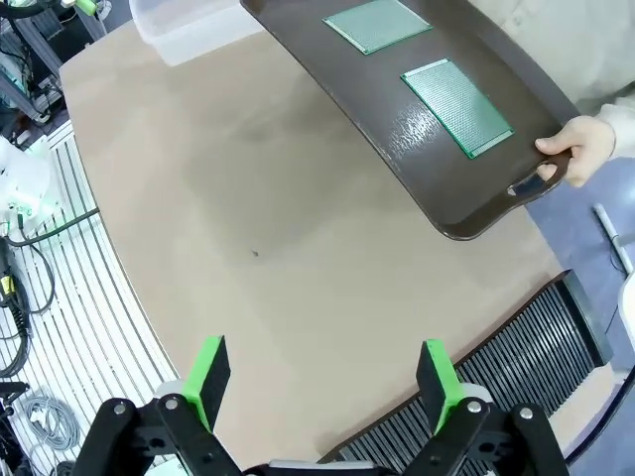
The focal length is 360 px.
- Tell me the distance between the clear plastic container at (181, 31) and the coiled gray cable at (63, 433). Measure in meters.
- approximately 0.803 m
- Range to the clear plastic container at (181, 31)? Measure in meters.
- approximately 0.477 m
